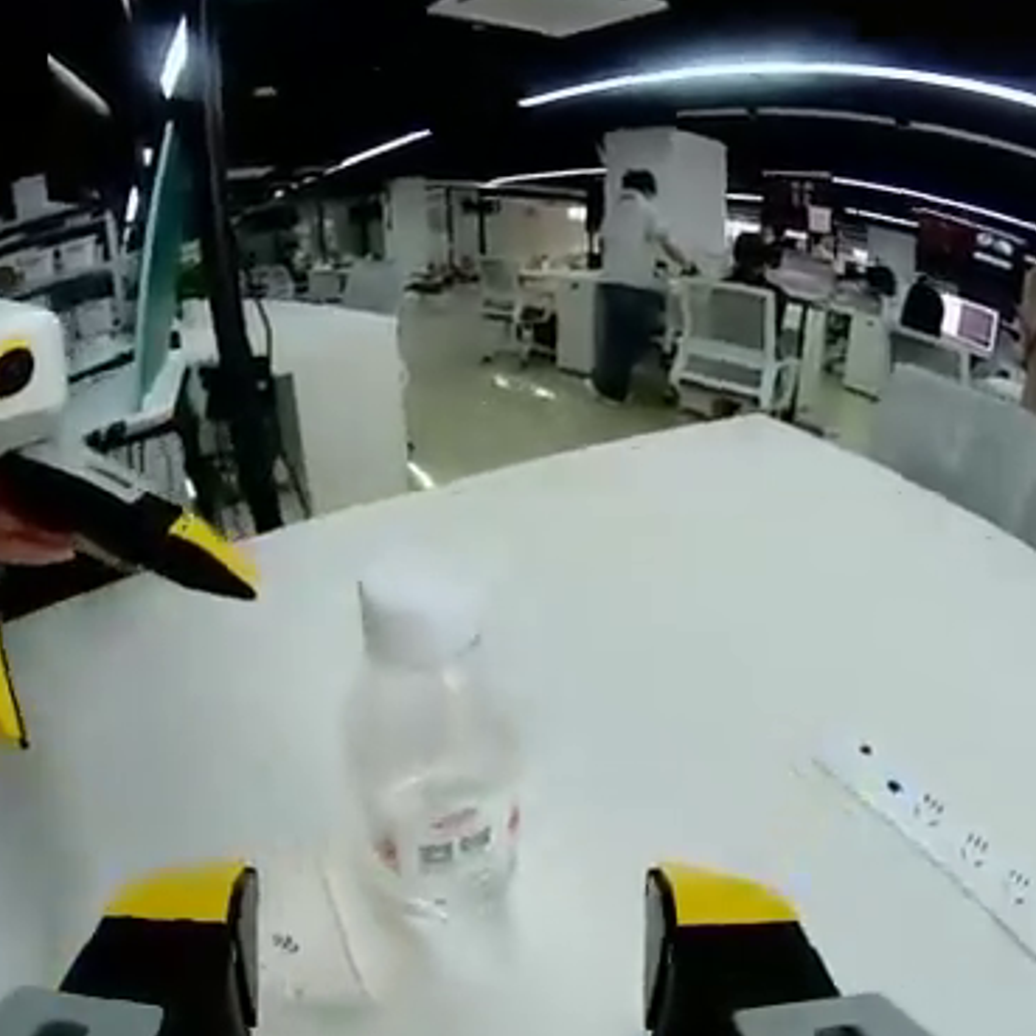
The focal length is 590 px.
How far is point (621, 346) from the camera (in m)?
3.296
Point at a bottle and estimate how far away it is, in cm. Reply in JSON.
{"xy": [428, 731], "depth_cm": 15.9}
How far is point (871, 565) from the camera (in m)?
0.464
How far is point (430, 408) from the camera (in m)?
3.471
